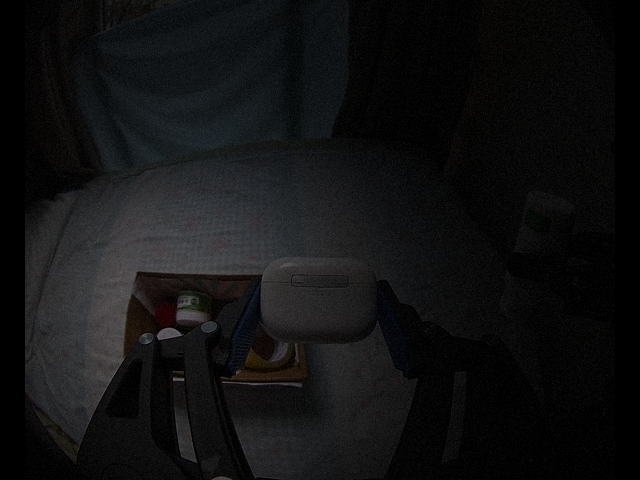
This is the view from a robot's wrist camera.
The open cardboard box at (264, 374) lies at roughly 268 mm from the camera.
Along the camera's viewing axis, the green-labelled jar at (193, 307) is 333 mm out.
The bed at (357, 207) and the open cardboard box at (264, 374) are 440 mm apart.
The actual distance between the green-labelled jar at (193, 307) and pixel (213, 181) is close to 405 mm.
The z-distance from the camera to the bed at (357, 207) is 576 mm.
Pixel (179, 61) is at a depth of 592 mm.
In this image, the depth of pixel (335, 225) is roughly 539 mm.
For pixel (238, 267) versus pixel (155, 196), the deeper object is pixel (155, 196).
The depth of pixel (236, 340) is 70 mm.
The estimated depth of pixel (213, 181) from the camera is 616 mm.
